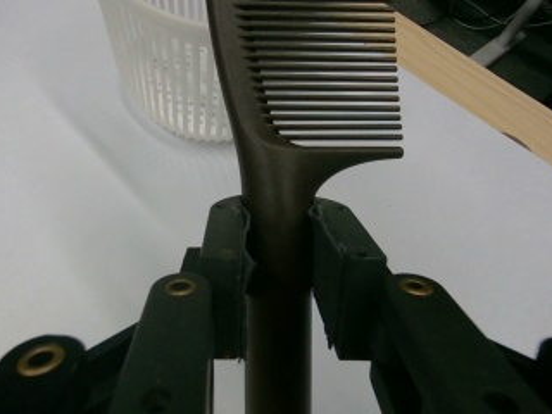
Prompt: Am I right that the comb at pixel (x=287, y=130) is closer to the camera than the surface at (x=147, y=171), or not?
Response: Yes

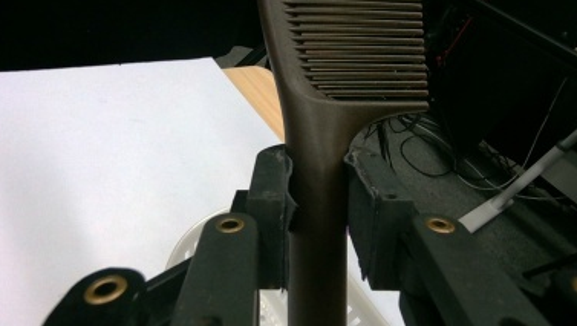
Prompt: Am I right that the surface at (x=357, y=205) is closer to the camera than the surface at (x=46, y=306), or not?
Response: Yes

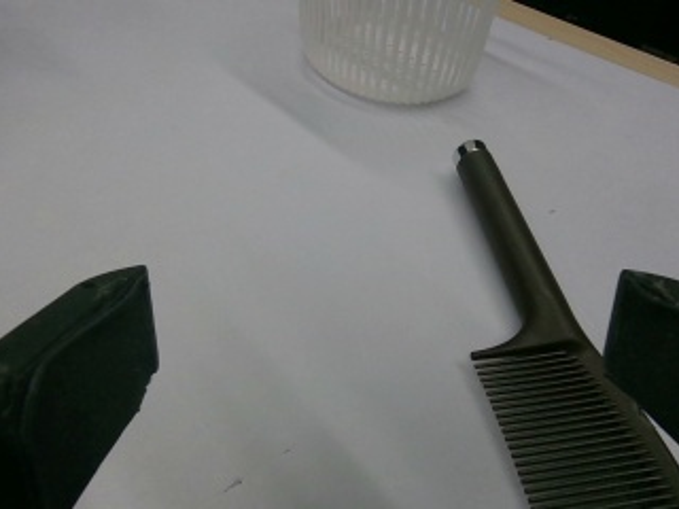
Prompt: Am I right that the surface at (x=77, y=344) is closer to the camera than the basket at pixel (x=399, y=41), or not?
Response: Yes

